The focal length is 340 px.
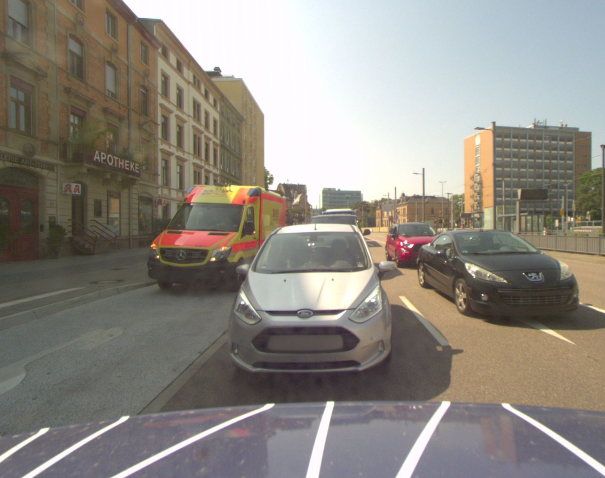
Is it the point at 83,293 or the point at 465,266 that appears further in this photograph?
the point at 83,293

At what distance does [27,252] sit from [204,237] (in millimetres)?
12588

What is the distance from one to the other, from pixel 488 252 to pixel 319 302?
15.6 ft

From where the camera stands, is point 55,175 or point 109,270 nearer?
point 109,270

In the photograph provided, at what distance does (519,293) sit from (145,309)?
6.69 metres

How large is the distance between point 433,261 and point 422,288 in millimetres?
1261

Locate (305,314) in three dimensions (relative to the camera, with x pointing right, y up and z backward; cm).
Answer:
(5, -70, -321)

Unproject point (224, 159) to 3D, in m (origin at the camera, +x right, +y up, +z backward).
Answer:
(-9.05, 9.58, -42.08)

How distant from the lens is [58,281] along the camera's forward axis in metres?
10.8

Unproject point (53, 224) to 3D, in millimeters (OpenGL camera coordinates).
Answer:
(-11401, 680, -16941)

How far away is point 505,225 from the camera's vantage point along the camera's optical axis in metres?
41.6

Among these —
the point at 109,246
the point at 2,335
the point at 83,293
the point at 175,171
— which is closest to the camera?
the point at 2,335

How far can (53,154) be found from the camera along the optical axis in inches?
669

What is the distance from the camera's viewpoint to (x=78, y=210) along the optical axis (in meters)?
19.4

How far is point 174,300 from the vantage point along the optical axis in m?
7.71

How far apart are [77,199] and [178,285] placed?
49.1ft

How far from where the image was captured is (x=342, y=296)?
3.51m

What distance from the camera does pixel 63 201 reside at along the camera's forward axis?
17745mm

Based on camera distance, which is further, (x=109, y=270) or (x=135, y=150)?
(x=135, y=150)

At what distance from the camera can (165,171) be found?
2857 centimetres

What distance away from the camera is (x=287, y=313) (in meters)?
3.27

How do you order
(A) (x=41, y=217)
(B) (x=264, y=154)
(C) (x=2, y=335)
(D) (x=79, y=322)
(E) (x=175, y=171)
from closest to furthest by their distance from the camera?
1. (C) (x=2, y=335)
2. (D) (x=79, y=322)
3. (A) (x=41, y=217)
4. (E) (x=175, y=171)
5. (B) (x=264, y=154)

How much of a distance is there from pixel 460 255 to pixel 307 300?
4.61m
